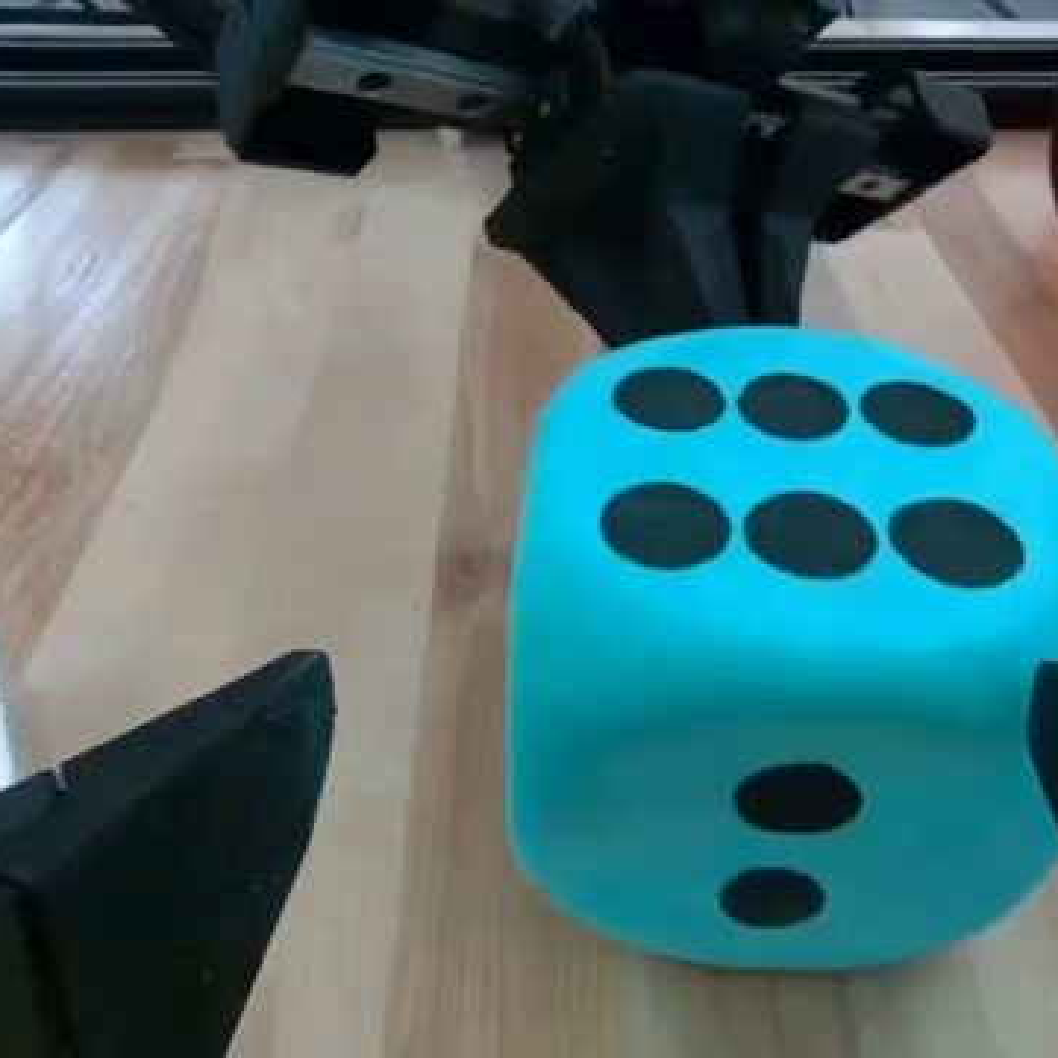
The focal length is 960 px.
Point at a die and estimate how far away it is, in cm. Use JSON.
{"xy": [800, 648], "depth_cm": 11.3}
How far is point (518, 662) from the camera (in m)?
0.129
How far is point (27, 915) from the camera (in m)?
0.059
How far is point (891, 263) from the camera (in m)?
0.353
